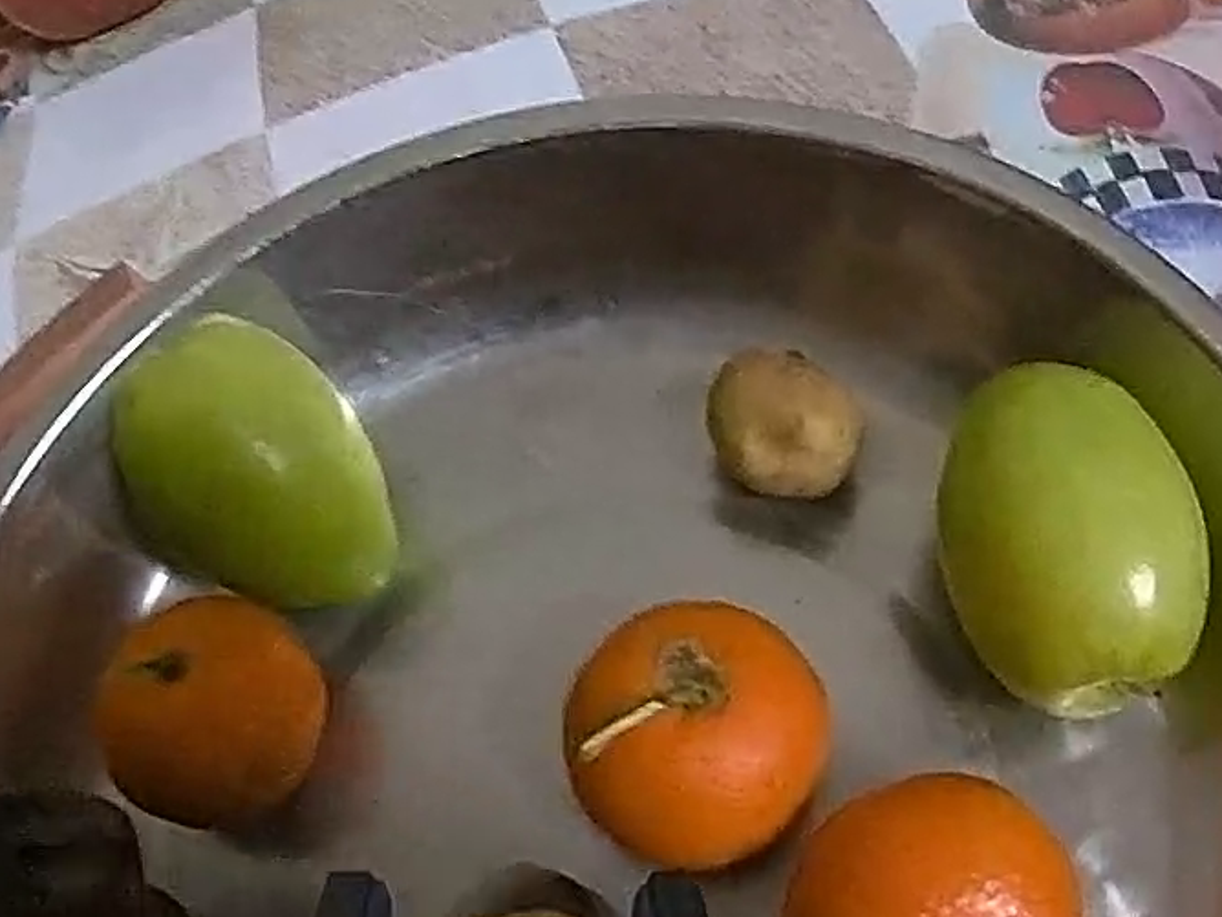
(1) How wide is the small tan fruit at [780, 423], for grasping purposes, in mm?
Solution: 24 mm
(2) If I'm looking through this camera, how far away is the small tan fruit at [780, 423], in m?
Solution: 0.162 m
